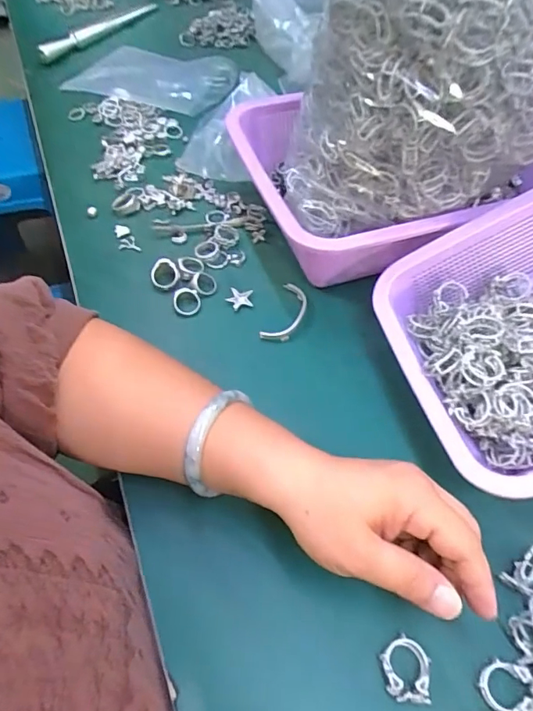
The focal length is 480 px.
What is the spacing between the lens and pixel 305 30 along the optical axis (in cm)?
55.6

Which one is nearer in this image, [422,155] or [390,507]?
[390,507]

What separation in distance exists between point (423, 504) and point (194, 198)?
15.07 inches

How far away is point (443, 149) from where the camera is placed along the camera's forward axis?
341 mm

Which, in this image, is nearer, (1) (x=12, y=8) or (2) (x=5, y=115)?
(1) (x=12, y=8)

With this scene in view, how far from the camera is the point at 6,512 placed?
0.206 metres

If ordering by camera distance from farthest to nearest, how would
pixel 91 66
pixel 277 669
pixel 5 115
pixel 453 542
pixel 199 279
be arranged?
pixel 5 115
pixel 91 66
pixel 199 279
pixel 277 669
pixel 453 542

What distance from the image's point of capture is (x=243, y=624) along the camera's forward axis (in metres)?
0.290

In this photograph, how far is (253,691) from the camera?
27.0 cm

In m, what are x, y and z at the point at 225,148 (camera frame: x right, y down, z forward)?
(-0.043, -0.217, 0.506)

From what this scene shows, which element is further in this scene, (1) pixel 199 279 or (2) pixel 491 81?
(1) pixel 199 279

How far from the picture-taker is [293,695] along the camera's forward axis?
26.9cm

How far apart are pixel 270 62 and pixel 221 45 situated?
0.078m

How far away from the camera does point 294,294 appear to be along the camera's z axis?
0.433m

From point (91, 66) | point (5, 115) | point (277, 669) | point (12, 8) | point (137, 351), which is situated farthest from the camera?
point (5, 115)

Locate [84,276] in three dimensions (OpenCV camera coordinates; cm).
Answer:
(-16.6, -7.2, 44.2)

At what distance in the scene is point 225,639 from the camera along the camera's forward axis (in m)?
0.285

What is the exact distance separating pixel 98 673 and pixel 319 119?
1.237ft

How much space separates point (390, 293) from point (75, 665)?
0.998ft

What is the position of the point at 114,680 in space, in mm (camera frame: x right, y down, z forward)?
(-67, 144, 214)

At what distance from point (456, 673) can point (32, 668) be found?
0.736 feet

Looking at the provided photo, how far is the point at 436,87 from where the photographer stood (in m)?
0.299

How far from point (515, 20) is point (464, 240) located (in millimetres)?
138
